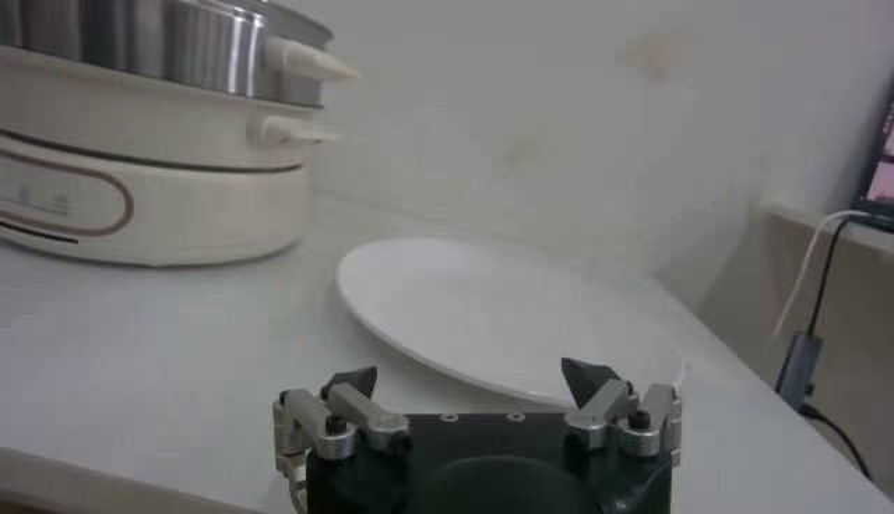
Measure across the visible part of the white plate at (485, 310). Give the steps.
True size ≈ 29.5 cm
Edge pixels: (341, 265), (682, 379)
Apparent size = √((682 - 341)² + (379 - 265)²) = 360 px
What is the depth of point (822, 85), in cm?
68.1
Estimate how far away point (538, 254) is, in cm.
71.3
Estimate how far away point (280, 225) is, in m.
0.448
